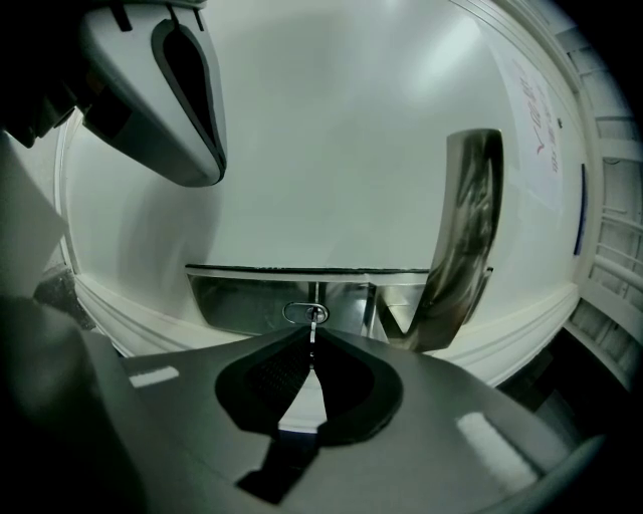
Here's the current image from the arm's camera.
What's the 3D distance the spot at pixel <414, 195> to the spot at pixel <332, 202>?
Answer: My estimate is 2.6 inches.
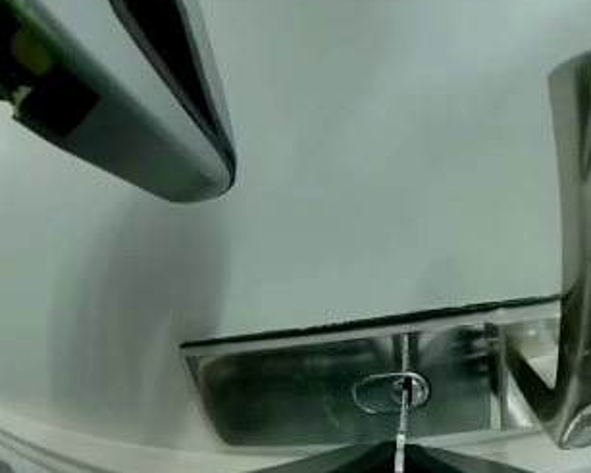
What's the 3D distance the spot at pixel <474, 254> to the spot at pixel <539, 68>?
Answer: My estimate is 4.1 inches.
